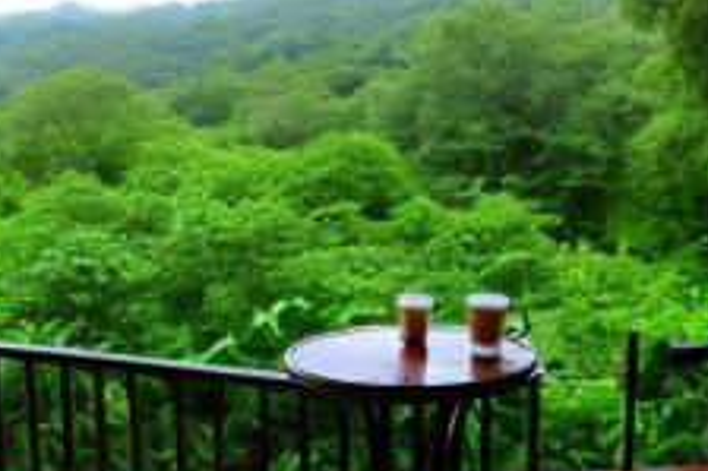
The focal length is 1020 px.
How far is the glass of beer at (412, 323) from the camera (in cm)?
305.3
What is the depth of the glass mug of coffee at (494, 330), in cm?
290.9
